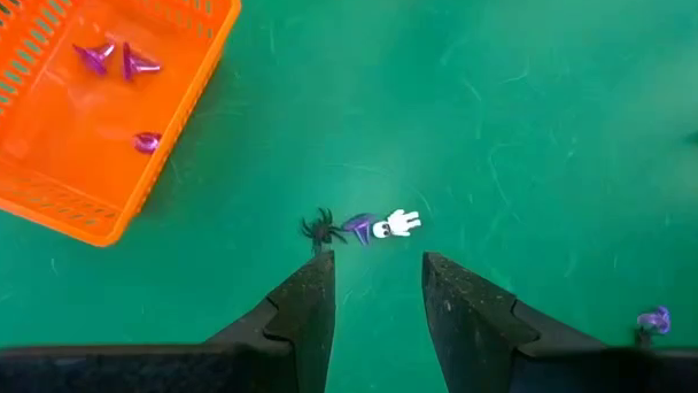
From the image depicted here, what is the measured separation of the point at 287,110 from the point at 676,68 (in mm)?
379

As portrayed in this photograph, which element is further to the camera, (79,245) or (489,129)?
(489,129)

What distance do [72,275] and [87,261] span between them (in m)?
0.011

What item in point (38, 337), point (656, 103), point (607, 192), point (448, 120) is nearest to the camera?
point (38, 337)

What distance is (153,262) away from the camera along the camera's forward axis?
0.235 metres

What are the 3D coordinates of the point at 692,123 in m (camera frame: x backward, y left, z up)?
(-0.361, -0.334, 0.071)

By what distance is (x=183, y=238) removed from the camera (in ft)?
0.788

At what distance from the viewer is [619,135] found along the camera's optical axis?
0.337 m

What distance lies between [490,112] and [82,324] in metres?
0.326

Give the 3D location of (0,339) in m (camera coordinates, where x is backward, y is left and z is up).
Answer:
(-0.212, 0.203, -0.083)

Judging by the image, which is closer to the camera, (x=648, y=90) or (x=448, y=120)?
(x=448, y=120)

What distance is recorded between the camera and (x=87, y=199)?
8.77 inches

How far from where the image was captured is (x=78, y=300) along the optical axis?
0.223 meters

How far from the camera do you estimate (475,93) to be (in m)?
0.303

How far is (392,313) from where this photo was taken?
27.1cm

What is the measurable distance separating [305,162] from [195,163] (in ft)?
0.242

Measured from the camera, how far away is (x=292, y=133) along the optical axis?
264mm
